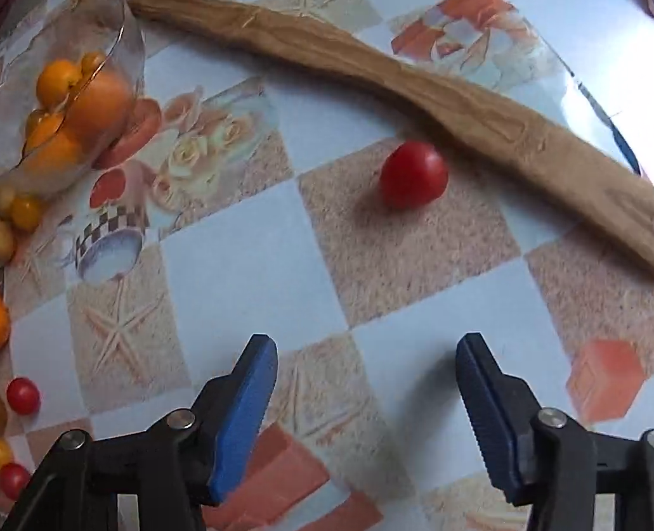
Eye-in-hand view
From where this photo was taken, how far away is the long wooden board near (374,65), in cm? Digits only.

14.3

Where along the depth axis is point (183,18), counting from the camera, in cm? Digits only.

18.4

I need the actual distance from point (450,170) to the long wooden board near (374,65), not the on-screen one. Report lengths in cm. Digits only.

5.4

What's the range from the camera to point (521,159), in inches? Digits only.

4.7

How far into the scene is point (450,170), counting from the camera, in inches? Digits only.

5.4

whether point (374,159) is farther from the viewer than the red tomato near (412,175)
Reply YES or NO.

YES

